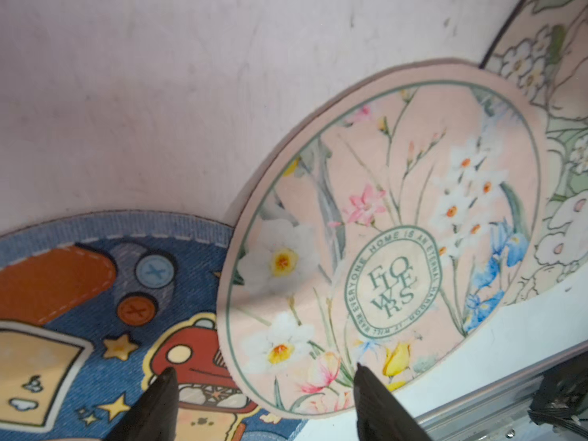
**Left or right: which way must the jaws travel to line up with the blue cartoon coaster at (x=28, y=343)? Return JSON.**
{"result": "left"}

